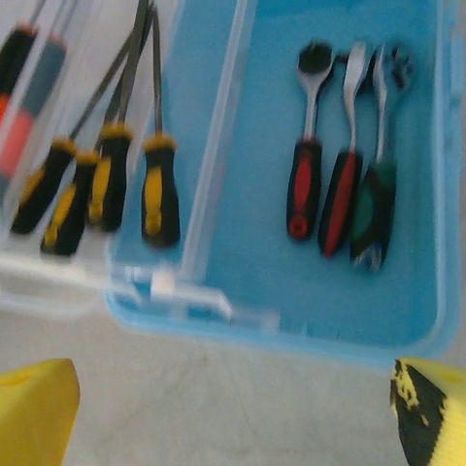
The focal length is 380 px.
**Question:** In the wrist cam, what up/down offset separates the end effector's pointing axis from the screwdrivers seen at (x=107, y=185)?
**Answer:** up 11 mm

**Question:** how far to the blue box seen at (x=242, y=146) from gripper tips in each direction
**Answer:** right 8 mm, up 8 mm and forward 206 mm

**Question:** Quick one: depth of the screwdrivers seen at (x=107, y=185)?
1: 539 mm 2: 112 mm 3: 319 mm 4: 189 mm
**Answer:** 4

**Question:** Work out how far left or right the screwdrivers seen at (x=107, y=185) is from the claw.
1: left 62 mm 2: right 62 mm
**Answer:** 1

